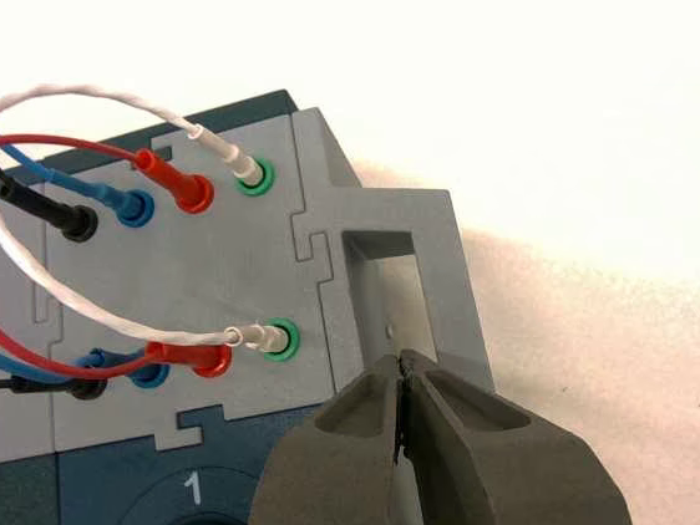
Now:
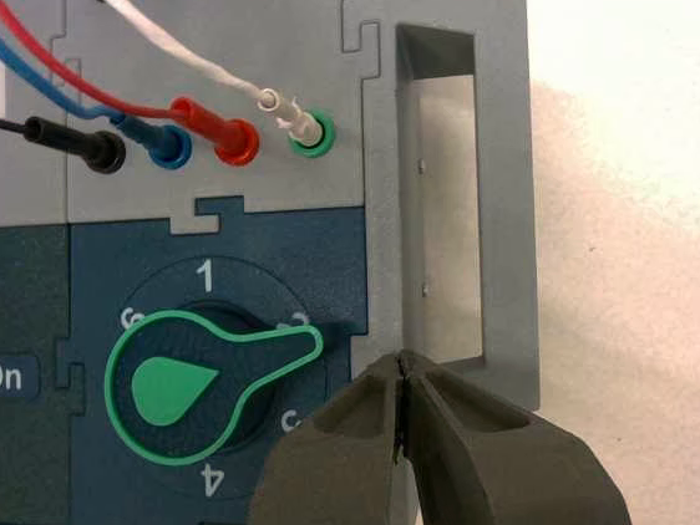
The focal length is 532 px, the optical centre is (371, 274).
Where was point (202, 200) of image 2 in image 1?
[183, 414]
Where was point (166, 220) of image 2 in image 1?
[150, 438]
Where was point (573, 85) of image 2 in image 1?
[514, 233]
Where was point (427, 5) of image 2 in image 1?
[365, 212]
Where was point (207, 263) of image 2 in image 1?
[194, 475]
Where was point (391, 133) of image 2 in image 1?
[351, 329]
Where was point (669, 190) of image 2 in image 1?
[622, 316]
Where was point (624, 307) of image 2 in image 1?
[608, 435]
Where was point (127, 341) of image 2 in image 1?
out of view
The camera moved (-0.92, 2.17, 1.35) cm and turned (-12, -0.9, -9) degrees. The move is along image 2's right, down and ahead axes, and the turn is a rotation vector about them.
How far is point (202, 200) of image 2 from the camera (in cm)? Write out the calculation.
In image 1: (183, 414)
Lens distortion: small
Corrected for the turn = (183, 414) rotated by (12, 0.9, 9) degrees = (187, 270)
Disparity in y = 270 − 200 = 70 px
Pixels from centre = 270 − 274 = -4 px
Depth = (focal length × move down − pixels from centre × move ahead) ÷ disparity = (532 × 2.17 − (-4) × 1.35) ÷ 70 = (1154.44 − (-5.4)) ÷ 70 = 1159.84 ÷ 70 = 16.6 cm
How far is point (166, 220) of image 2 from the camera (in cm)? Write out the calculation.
In image 1: (150, 438)
Lens distortion: small
Corrected for the turn = (150, 438) rotated by (12, 0.9, 9) degrees = (154, 288)
Disparity in y = 288 − 220 = 68 px
Pixels from centre = 288 − 274 = 14 px
Depth = (focal length × move down − pixels from centre × move ahead) ÷ disparity = (532 × 2.17 − 14 × 1.35) ÷ 68 = (1154.44 − 18.9) ÷ 68 = 1135.54 ÷ 68 = 16.7 cm
